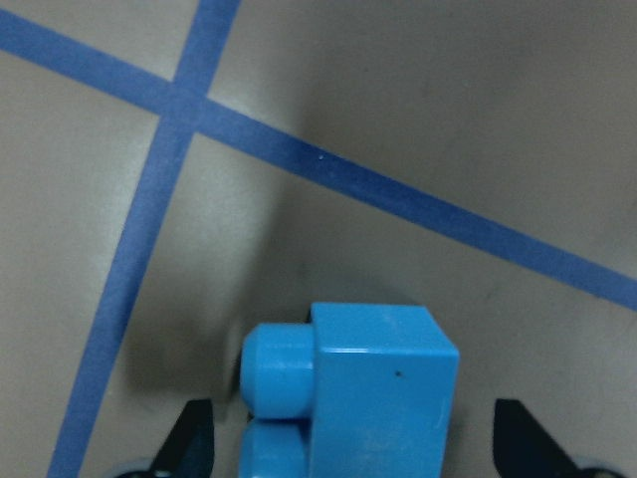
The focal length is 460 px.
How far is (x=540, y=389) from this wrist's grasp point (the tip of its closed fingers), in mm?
67

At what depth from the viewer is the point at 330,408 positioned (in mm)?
124

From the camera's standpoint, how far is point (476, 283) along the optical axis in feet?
0.498

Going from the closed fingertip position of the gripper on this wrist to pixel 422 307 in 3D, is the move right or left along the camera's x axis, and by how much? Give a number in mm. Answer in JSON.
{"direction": "right", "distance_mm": 21}

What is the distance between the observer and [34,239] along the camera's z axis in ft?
0.443

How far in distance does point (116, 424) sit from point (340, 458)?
7.8 centimetres

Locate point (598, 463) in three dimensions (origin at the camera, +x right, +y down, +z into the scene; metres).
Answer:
(0.107, 0.086, 0.176)

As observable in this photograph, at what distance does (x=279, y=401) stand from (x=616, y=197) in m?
0.123

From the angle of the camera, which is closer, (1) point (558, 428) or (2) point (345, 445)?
(2) point (345, 445)

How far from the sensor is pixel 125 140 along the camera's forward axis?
5.13 inches

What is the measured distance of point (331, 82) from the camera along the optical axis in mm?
131

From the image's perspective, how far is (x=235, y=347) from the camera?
0.150 meters

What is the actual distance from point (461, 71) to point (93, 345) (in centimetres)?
14.0

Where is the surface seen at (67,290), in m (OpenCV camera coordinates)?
(-0.077, 0.015, 0.140)

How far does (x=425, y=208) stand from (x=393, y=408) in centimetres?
6.0

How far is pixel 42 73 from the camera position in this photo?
0.124m

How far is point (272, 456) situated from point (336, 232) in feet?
0.225

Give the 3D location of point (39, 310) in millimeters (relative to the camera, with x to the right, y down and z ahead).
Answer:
(-86, 21, 141)

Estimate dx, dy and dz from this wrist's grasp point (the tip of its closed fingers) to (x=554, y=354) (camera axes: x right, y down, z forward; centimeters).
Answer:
(7.0, -1.8, 0.1)

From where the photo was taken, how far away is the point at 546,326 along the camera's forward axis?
158mm

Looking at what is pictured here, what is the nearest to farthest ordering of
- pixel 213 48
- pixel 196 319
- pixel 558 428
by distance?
pixel 213 48, pixel 196 319, pixel 558 428

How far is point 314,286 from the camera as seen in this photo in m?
0.147

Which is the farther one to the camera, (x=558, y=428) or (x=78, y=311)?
(x=558, y=428)

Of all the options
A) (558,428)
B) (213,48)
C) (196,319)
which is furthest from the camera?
(558,428)

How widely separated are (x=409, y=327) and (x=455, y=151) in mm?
54
